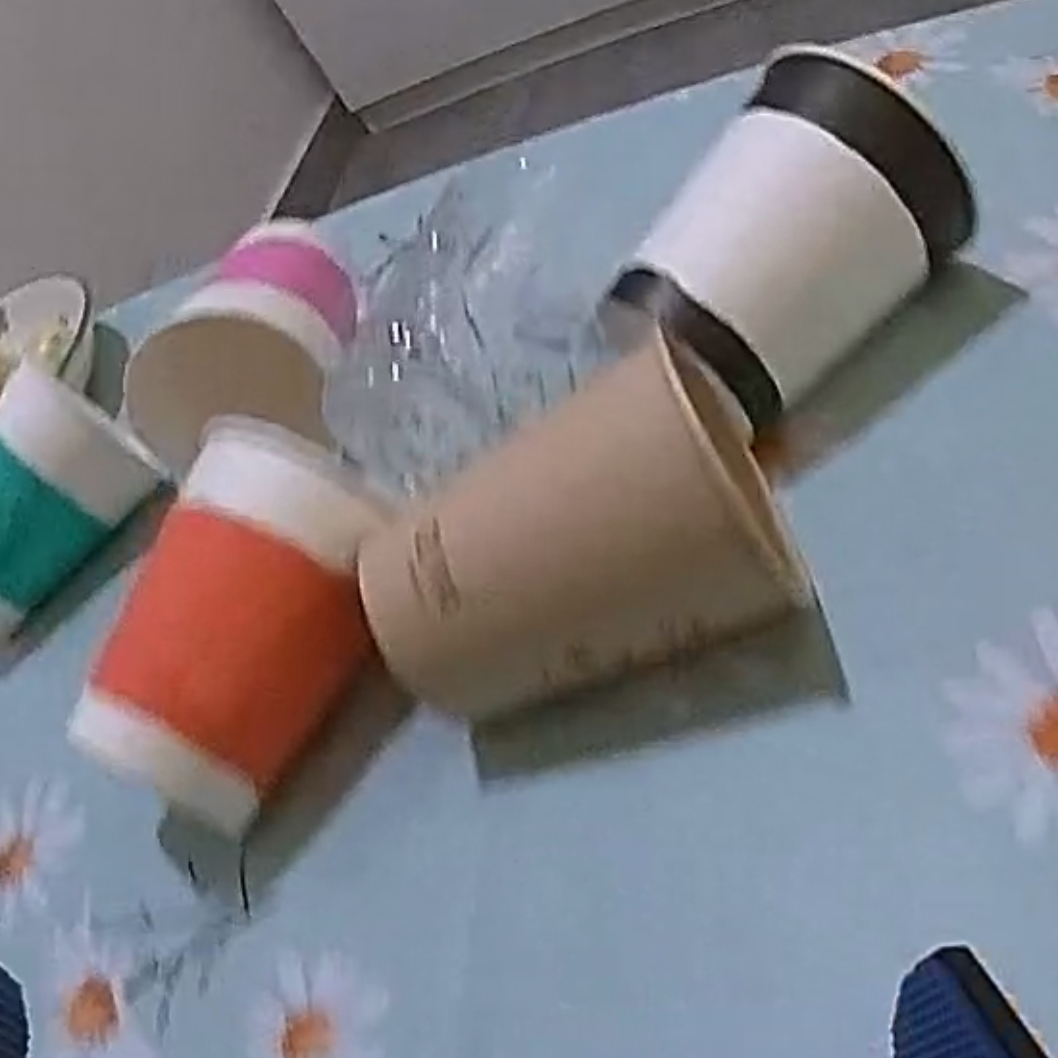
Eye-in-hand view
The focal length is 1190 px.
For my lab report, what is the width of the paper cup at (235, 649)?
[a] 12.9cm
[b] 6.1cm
b
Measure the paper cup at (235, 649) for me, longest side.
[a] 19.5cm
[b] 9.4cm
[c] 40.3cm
b
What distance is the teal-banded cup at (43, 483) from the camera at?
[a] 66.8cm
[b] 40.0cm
b
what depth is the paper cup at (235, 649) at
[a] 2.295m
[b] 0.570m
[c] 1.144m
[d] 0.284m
d
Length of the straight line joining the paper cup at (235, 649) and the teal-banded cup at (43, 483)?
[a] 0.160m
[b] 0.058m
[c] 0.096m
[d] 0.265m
a
